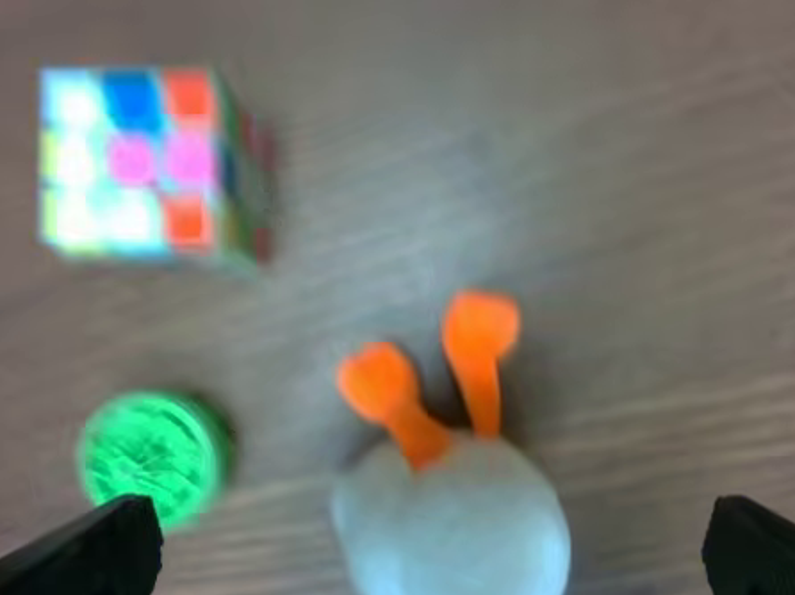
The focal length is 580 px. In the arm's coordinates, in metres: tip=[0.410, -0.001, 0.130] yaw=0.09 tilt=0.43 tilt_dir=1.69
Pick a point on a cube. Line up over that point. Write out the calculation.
Cube: at (155, 152)
Where the gripper would land: (427, 421)
Error right in the picture: about -0.087 m
Error up in the picture: about 0.087 m
Picture right, in the arm's axes = (cos(yaw), sin(yaw)) = (cos(0.09), sin(0.09)) = (0.996, 0.090)
Picture up, in the arm's axes = (-sin(yaw), cos(yaw)) = (-0.090, 0.996)
Move = error right * picture right + error up * picture up = -0.087 * (0.996, 0.090) + 0.087 * (-0.090, 0.996) = (-0.094, 0.079) m
Goal = tip + move = (0.410, -0.001) + (-0.094, 0.079) = (0.316, 0.078) m
Distance to move = sqrt((-0.094)^2 + 0.079^2) = 0.123 m
Lined up before the move (within 0.02 m)? 0.123 >= 0.02, so no
